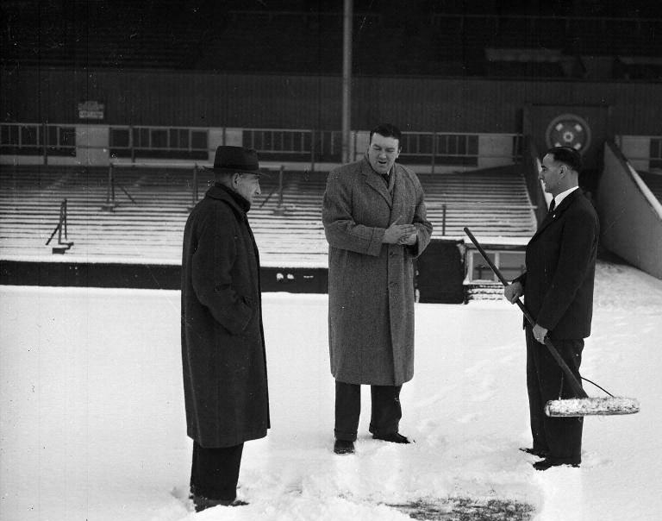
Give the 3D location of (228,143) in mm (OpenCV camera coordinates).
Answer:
(-2482, -2838, 21875)

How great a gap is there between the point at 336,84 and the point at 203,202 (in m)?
19.4

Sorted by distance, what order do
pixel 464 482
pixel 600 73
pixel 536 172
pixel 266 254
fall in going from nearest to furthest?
pixel 464 482 < pixel 266 254 < pixel 536 172 < pixel 600 73

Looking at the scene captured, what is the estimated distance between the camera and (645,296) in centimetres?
1227

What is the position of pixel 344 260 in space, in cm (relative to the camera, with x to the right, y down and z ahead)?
(8, 0, 520)

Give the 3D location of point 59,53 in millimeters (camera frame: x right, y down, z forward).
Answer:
(-7443, -5674, 24641)

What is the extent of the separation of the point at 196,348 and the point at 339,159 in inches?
713

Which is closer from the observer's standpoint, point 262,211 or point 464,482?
point 464,482

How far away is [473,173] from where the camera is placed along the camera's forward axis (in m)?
20.8

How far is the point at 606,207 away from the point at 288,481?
15951 millimetres

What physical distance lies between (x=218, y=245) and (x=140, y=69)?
20.2 meters

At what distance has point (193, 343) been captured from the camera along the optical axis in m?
4.02

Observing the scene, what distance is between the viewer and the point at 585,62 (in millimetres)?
24016

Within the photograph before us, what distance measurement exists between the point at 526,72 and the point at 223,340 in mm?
20814

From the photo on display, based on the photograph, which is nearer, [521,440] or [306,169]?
[521,440]

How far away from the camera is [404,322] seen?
523 cm

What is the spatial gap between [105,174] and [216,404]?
1810 cm

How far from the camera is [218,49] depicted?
79.7 feet

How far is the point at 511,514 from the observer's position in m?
4.10

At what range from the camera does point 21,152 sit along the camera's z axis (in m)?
21.9

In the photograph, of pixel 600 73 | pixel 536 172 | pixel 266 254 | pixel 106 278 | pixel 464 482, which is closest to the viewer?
pixel 464 482

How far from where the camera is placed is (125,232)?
16.9 m

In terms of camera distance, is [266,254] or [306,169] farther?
[306,169]
